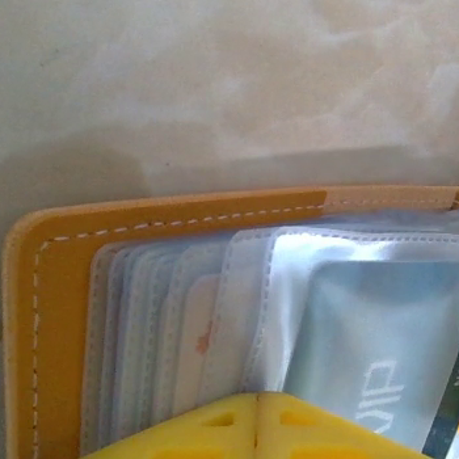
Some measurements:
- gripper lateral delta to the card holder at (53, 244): 2.6 cm to the left
